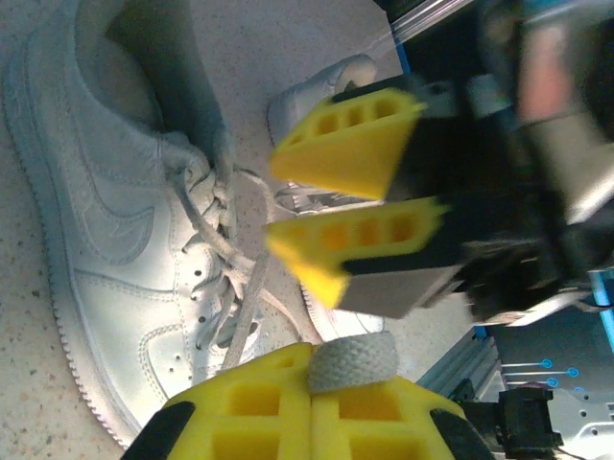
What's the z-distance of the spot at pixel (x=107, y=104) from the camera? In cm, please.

Roughly 16.5 cm from the viewpoint.

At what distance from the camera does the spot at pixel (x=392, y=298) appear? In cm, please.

The spot at pixel (x=392, y=298) sits about 13.4 cm away.

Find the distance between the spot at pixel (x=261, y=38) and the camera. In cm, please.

Approximately 42.9 cm.

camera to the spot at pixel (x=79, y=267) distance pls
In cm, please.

Approximately 18.5 cm.

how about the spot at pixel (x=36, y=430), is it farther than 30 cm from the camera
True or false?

False

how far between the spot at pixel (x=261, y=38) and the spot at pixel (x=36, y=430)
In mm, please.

I get 412 mm.

